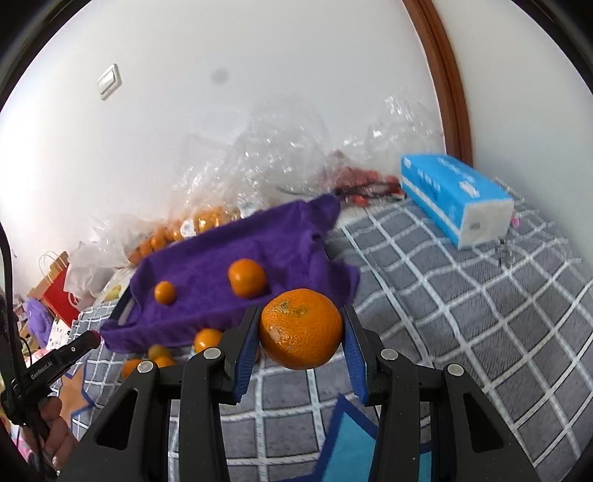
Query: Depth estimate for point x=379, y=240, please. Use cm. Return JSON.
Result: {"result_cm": 26.5}
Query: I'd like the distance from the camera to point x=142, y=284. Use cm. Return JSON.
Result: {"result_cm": 33.4}
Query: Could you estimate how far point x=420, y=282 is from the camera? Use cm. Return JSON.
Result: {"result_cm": 18.9}
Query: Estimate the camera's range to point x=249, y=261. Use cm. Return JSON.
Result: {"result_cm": 24.8}
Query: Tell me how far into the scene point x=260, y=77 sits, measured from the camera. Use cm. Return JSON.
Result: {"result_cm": 37.9}
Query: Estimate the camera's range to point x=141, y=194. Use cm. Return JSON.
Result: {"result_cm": 50.9}
